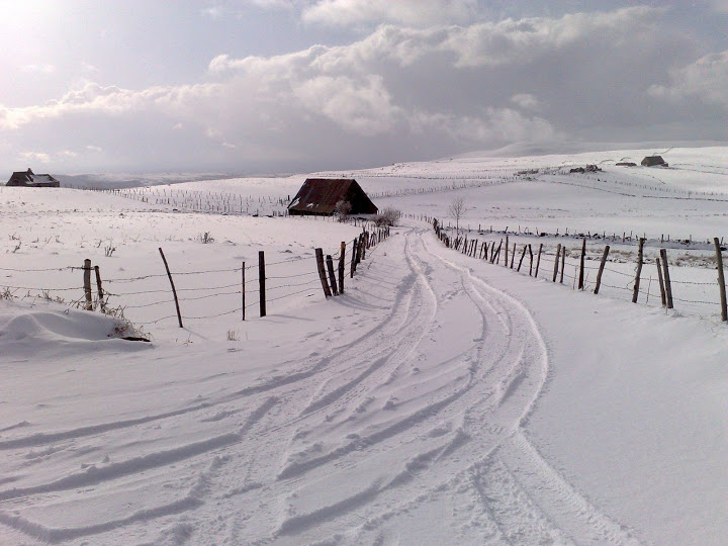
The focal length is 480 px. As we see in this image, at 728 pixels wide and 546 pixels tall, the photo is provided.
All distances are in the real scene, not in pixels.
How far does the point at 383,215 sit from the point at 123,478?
53975 mm

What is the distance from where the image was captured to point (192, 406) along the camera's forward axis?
17.6 feet

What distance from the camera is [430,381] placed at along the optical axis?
21.7 feet

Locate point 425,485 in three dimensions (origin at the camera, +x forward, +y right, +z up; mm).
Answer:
(4059, 521, -1814)

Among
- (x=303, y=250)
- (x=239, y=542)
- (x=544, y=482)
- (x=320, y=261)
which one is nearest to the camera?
(x=239, y=542)

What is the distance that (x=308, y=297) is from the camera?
13039 millimetres

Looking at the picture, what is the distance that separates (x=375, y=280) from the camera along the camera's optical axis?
642 inches

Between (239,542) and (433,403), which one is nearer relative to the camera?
(239,542)

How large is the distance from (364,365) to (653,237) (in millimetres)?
44252

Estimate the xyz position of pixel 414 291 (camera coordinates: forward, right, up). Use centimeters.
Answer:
(1437, 151, -56)

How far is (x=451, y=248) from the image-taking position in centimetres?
3556

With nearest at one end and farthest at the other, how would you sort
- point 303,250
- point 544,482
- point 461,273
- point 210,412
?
point 544,482, point 210,412, point 461,273, point 303,250

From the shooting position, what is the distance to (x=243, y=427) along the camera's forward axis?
16.2ft

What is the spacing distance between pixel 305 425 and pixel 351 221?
4918 centimetres

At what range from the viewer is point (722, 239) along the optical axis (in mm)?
37750

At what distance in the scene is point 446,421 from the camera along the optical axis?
5.31 metres

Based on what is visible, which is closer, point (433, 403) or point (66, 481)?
point (66, 481)

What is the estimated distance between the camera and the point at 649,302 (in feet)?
46.2

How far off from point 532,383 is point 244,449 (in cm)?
407

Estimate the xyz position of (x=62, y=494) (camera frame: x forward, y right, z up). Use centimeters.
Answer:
(366, -232, -171)

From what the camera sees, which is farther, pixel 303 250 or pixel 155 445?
pixel 303 250

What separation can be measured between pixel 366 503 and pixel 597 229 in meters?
51.8

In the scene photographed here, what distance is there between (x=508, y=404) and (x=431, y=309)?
19.2 feet
